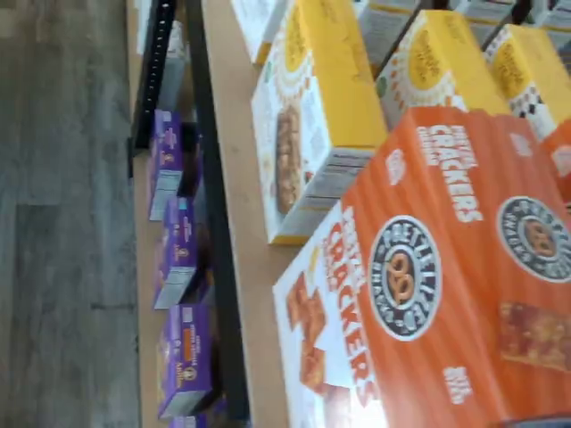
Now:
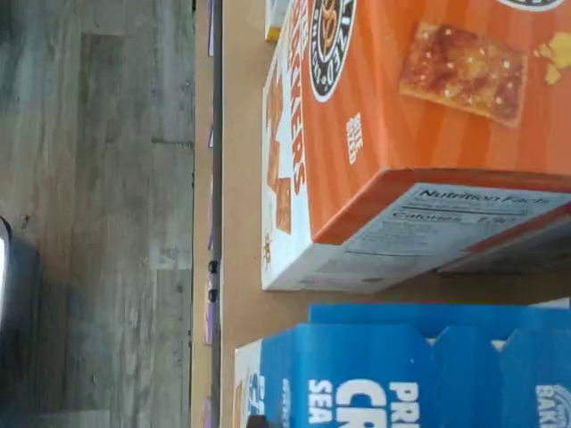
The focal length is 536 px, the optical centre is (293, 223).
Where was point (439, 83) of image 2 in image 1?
[524, 348]
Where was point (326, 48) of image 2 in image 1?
[399, 299]
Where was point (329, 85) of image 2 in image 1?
[410, 330]
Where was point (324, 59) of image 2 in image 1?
[397, 306]
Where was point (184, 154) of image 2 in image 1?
[125, 318]
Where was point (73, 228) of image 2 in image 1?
[7, 410]
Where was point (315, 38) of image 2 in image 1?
[378, 284]
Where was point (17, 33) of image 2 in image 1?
out of view
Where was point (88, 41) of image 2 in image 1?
[23, 212]
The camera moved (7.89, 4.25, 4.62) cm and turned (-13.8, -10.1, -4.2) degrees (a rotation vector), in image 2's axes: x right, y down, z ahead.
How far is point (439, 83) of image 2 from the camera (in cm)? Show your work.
Match in image 1: (524, 348)
Lens distortion: small
Without the rotation = (524, 348) rotated by (13.8, 10.1, 4.2) degrees = (631, 243)
Shift in x = 631 − 439 = 192 px
Pixels from centre = 631 − 293 = 338 px
Depth = (focal length × move right − pixels from centre × move ahead) / shift = (536 × 7.89 − 338 × 4.62) / 192 = (4229.04 − 1561.56) / 192 = 2667.48 / 192 = 13.9 cm
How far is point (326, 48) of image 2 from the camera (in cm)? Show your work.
Match in image 1: (399, 299)
Lens distortion: small
Without the rotation = (399, 299) rotated by (13.8, 10.1, 4.2) degrees = (500, 181)
Shift in x = 500 − 326 = 174 px
Pixels from centre = 500 − 293 = 207 px
Depth = (focal length × move right − pixels from centre × move ahead) / shift = (536 × 7.89 − 207 × 4.62) / 174 = (4229.04 − 956.34) / 174 = 3272.7 / 174 = 18.8 cm
